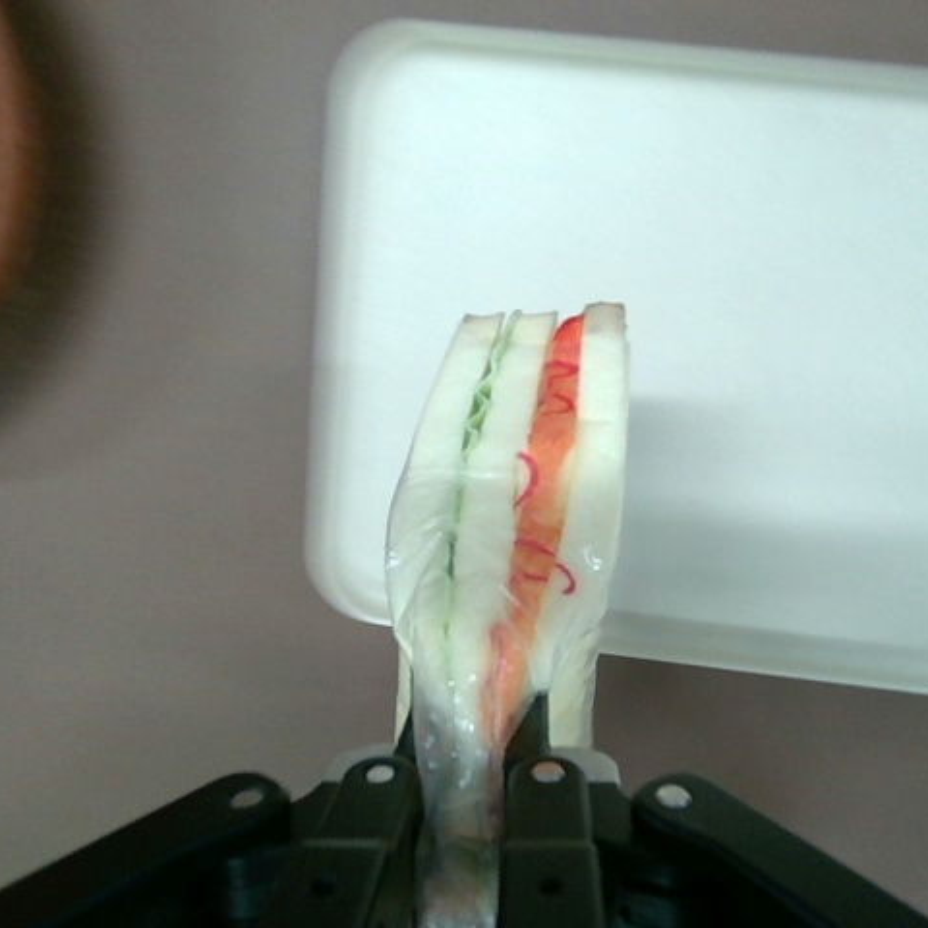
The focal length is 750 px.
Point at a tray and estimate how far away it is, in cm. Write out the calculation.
Position in the image: (849, 290)
Opposite edges: (710, 665), (766, 57)
Apparent size = sqrt((766 - 710)^2 + (665 - 57)^2) = 611 px
Real size: about 27.1 cm
Distance from the camera = focal length * real size / apparent size = 750 * 27.1 / 611 = 33.3 cm
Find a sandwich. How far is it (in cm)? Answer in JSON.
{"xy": [511, 563], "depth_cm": 14.8}
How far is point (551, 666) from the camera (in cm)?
14.4
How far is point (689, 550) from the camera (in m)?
0.35
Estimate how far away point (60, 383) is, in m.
0.35
